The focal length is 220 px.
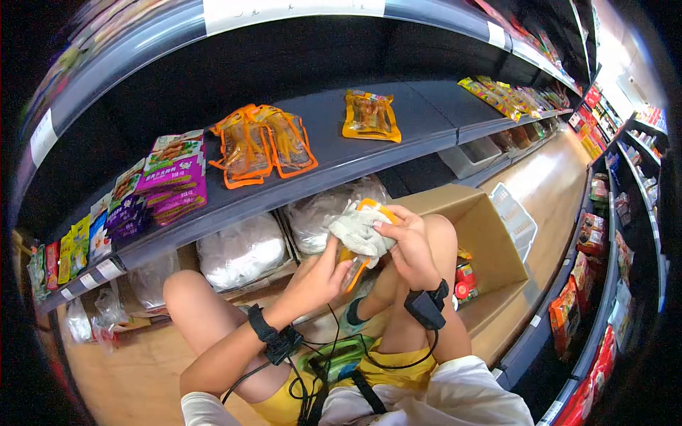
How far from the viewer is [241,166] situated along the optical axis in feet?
1.120

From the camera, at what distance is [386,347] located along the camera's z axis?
1.217 feet

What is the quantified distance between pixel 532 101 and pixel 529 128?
1.149ft

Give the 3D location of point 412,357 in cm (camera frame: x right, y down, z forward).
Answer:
(12.9, 28.3, 31.9)

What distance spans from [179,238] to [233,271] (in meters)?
0.167

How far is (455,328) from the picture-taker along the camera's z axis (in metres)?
0.292

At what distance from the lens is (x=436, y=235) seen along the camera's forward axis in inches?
13.95

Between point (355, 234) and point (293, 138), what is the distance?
0.234 metres

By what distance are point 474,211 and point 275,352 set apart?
67.4 centimetres

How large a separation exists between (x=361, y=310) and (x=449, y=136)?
548 mm

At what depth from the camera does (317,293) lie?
28.9 cm

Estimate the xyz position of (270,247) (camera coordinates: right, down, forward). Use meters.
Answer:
(-0.176, 0.101, 0.504)

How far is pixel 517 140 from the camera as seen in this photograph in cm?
107.1

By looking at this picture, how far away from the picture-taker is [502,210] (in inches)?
39.21

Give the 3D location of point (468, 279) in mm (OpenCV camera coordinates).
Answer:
(477, 281, 700)

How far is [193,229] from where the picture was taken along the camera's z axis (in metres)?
0.355

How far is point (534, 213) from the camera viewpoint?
1.012 m
